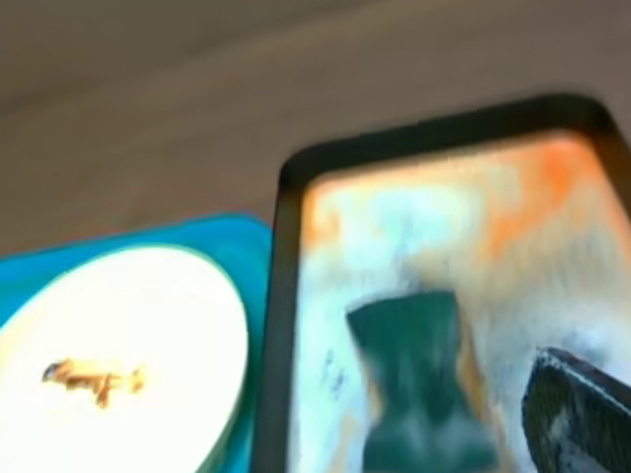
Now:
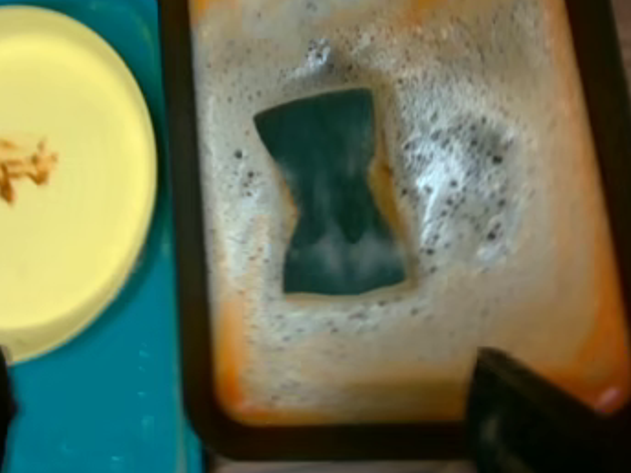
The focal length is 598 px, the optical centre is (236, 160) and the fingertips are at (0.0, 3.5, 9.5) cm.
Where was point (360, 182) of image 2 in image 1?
[447, 373]
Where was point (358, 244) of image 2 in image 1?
[445, 427]
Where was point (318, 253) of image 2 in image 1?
[401, 431]
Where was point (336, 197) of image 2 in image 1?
[422, 382]
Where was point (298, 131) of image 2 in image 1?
[385, 320]
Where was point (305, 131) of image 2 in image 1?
[392, 320]
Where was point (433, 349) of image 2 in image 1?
out of view
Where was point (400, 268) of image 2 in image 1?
[491, 452]
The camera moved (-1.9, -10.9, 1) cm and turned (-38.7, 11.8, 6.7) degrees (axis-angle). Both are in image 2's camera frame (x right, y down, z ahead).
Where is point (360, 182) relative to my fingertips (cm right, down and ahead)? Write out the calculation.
Match in image 1: (447, 373)
Lens distortion: small
With the camera's turn undone = (447, 373) rotated by (38.7, -11.8, -6.7) degrees = (311, -66)
Disparity in y = -66 − 182 = -248 px
Pixels from centre = -66 − 160 = -226 px
Depth = (focal length × move down − pixels from centre × move ahead) ÷ disparity = (598 × (-10.9) − (-226) × 1) ÷ (-248) = (-6518.2 − (-226)) ÷ (-248) = -6292.2 ÷ (-248) = 25.4 cm
Right of the camera = (x − centre x) × depth ÷ focal length = (360 − 236) × 25.4 ÷ 598 = 5.3 cm
Down from the camera = (y − centre y) × depth ÷ focal length = (182 − 160) × 25.4 ÷ 598 = 0.9 cm
From the fingertips = (right, down, depth) − fingertips = (5.3, 0.9, 25.4) − (0.0, 3.5, 9.5) = (5.3, -2.6, 15.9) cm
Is that point where the fingertips would close? no
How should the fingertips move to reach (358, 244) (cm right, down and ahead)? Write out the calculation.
Match in image 1: (445, 427)
Lens distortion: small
With the camera's turn undone = (445, 427) rotated by (38.7, -11.8, -6.7) degrees = (308, -16)
Disparity in y = -16 − 244 = -260 px
Pixels from centre = -16 − 160 = -176 px
Depth = (focal length × move down − pixels from centre × move ahead) ÷ disparity = (598 × (-10.9) − (-176) × 1) ÷ (-260) = (-6518.2 − (-176)) ÷ (-260) = -6342.2 ÷ (-260) = 24.4 cm
Right of the camera = (x − centre x) × depth ÷ focal length = (358 − 236) × 24.4 ÷ 598 = 5.0 cm
Down from the camera = (y − centre y) × depth ÷ focal length = (244 − 160) × 24.4 ÷ 598 = 3.4 cm
From the fingertips = (right, down, depth) − fingertips = (5.0, 3.4, 24.4) − (0.0, 3.5, 9.5) = (5.0, -0.1, 14.9) cm
Is that point where the fingertips would close? no
